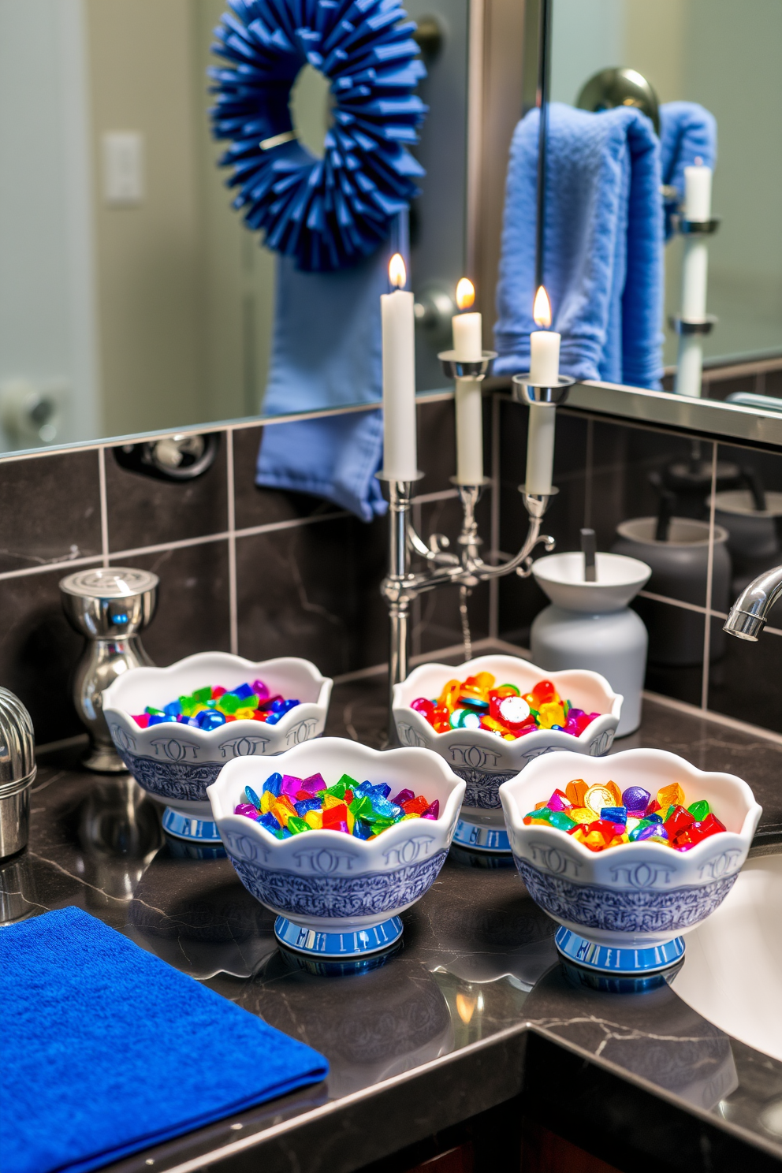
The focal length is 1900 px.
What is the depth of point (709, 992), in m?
1.134
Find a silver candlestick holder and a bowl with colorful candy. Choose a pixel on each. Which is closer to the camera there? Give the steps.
Silver candlestick holder: at (466, 541), depth ≈ 126.6 cm
Bowl with colorful candy: at (626, 850), depth ≈ 99.6 cm
Depths: 99.6 < 126.6
Closer to the camera: bowl with colorful candy
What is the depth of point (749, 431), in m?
1.274
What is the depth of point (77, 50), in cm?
170.3
